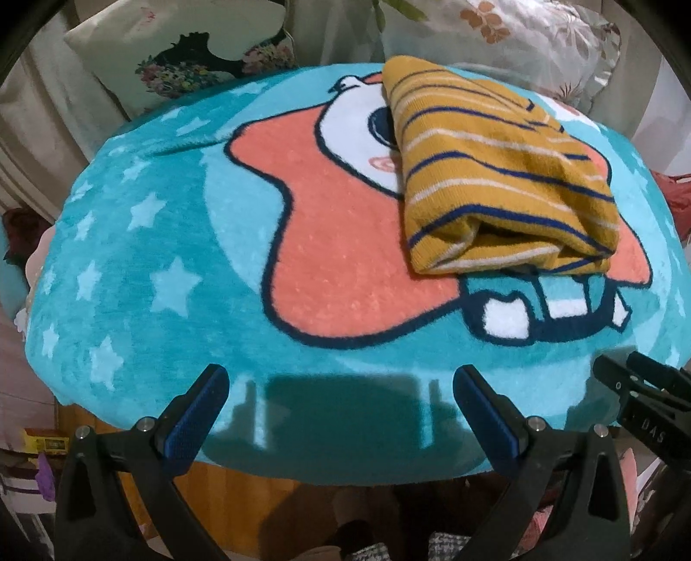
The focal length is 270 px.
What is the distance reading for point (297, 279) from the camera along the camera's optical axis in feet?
0.576

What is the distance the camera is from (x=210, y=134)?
25.6cm

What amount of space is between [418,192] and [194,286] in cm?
17.2

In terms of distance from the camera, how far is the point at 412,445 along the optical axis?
13.2 centimetres

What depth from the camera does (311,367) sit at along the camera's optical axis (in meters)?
0.153

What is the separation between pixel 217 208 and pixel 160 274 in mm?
77

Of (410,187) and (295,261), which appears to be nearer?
(410,187)

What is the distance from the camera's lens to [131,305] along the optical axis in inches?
7.16

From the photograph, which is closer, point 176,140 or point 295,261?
point 295,261

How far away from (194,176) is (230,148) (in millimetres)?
49

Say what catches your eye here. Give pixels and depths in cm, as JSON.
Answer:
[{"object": "teal star-print blanket", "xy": [142, 259], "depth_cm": 19.9}, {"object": "folded mustard striped garment", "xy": [496, 173], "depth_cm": 13.8}]

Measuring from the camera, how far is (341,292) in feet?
0.556

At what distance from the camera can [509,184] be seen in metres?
0.134

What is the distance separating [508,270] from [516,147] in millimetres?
90

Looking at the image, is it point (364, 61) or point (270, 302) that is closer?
point (270, 302)

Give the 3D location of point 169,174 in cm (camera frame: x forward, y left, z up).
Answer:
(24.1, 19.9, 13.1)

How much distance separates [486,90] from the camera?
0.519 ft

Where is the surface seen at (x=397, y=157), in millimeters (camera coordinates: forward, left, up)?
(213, -51, 117)
